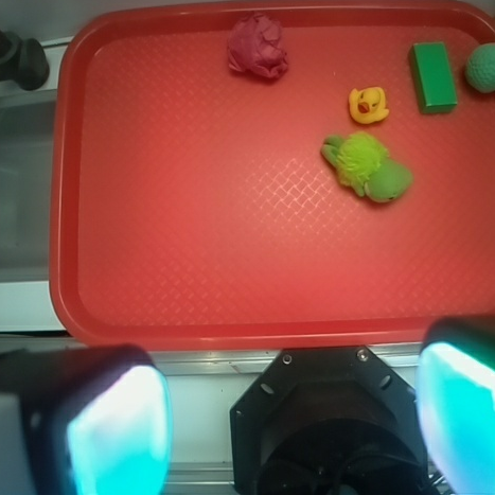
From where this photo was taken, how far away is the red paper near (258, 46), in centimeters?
29.7
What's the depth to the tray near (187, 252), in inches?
11.7
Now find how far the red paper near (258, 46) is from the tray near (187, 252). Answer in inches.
7.4
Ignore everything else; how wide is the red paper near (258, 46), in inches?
1.9
